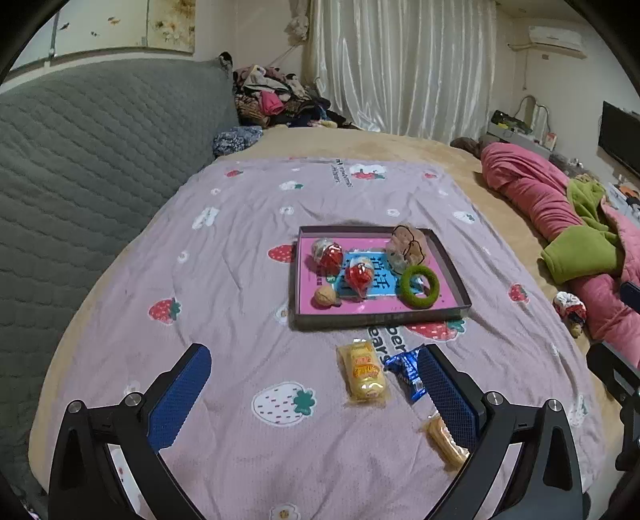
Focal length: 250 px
1. quick check: the surface at (388, 153) or the surface at (232, 431) closer to cam?
A. the surface at (232, 431)
B. the surface at (388, 153)
A
2. camera to the surface at (237, 193) distance pls
A. 67 centimeters
B. 122 centimeters
A
3. How far is the surface at (335, 280) to the surface at (232, 431)?
A. 57 centimeters
B. 31 centimeters
C. 9 centimeters
D. 16 centimeters
B
4. Work out how far the surface at (194, 176) is from the camera's viewpoint.
A. 82 centimeters
B. 48 centimeters
A
